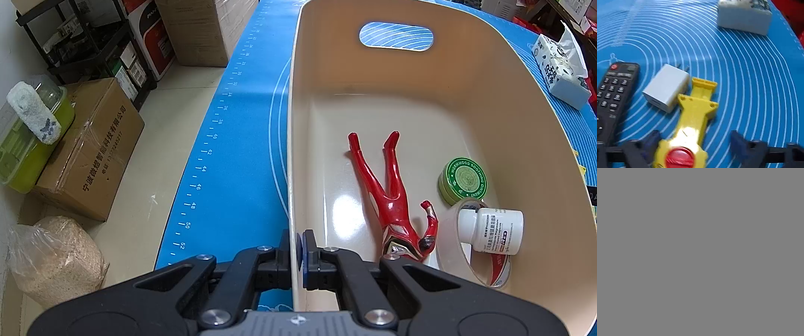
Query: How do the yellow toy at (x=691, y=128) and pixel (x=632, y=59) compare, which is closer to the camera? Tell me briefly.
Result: The yellow toy at (x=691, y=128).
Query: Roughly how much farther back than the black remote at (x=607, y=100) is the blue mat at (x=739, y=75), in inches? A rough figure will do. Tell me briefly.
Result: Around 2 inches deeper.
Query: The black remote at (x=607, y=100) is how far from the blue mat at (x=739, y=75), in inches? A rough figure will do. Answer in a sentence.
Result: I get 7 inches.
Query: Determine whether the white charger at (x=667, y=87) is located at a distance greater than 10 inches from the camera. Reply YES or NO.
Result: NO
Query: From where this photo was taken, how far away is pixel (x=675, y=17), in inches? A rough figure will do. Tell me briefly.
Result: About 11 inches from the camera.
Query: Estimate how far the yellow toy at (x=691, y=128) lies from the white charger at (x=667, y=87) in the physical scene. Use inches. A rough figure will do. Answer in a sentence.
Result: They're about 2 inches apart.
